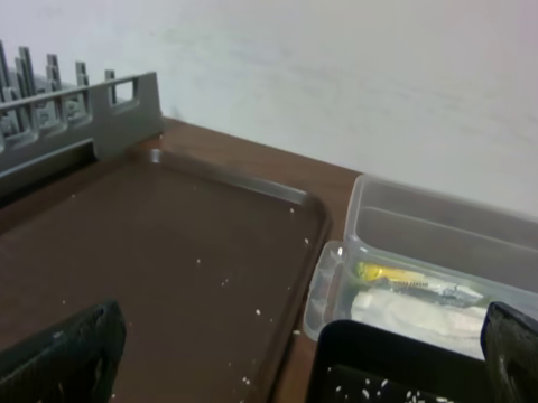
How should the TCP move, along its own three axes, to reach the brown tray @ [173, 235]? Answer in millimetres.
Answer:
left: 132, down: 120 and forward: 257
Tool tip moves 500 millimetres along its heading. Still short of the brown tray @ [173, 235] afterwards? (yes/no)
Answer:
no
